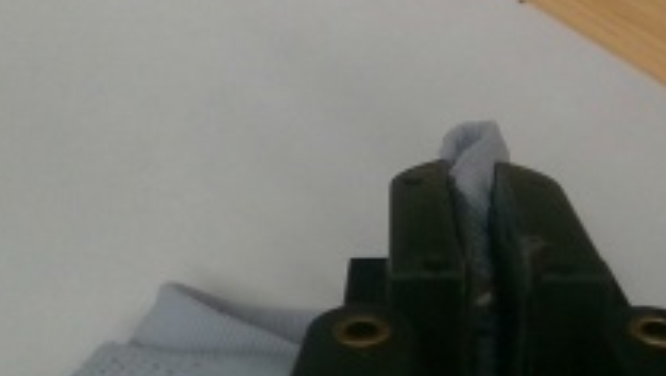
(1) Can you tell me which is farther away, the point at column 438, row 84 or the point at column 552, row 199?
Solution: point at column 438, row 84
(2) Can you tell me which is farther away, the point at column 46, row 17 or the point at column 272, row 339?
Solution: point at column 46, row 17
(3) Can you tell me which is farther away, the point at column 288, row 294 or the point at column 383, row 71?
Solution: point at column 383, row 71
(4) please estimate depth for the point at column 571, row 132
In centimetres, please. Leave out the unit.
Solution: 20.4
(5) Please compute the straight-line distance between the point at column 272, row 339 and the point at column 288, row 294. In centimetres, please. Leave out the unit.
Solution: 1.6
